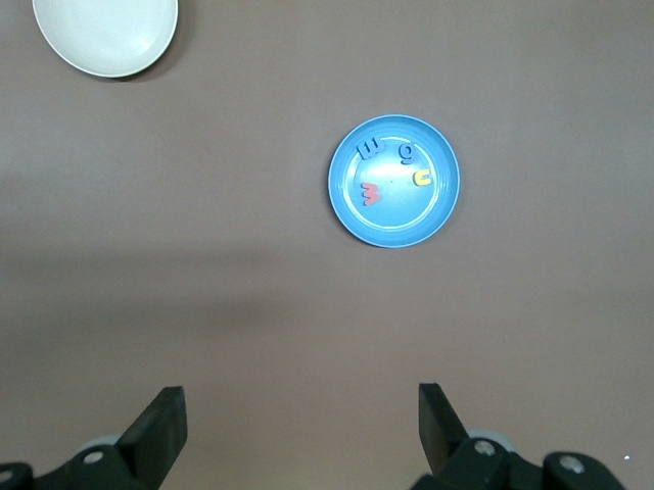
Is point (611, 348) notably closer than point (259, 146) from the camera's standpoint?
No

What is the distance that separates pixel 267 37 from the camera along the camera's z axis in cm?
58.5

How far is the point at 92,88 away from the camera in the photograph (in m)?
0.585

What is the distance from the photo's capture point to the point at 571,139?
24.18 inches

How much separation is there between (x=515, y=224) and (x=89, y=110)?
0.679 metres

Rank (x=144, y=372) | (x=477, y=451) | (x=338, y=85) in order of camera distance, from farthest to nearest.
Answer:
(x=144, y=372), (x=338, y=85), (x=477, y=451)

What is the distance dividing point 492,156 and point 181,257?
510 mm

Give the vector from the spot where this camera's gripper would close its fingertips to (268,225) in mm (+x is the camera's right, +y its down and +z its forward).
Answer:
(-84, -93, 452)

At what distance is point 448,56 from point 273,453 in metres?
0.692

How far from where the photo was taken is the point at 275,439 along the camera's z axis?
2.137ft

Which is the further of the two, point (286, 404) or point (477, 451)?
point (286, 404)

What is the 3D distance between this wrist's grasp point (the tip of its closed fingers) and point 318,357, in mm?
491

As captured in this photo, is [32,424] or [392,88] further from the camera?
[32,424]

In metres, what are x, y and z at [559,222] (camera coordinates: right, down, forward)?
(0.368, -0.039, 0.628)

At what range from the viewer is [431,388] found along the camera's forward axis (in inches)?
5.59

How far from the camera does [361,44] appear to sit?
0.590 m

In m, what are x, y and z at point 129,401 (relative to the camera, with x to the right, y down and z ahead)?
(-0.326, 0.253, 0.638)

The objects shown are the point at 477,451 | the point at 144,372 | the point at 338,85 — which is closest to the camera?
the point at 477,451

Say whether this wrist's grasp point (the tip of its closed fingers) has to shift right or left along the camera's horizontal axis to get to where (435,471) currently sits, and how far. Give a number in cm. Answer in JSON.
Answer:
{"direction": "right", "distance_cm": 4.1}

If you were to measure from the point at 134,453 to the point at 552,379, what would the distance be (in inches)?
28.03

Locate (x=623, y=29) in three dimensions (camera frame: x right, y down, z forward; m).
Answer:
(0.448, -0.331, 0.597)

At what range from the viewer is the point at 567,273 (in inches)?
25.10

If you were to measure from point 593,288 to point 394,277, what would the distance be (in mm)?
329

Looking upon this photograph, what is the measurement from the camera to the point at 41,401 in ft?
2.082

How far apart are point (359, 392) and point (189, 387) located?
27.6 cm

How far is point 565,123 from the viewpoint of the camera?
61.1cm

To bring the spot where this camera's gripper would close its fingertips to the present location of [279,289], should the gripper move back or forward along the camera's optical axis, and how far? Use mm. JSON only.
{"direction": "forward", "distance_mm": 463}
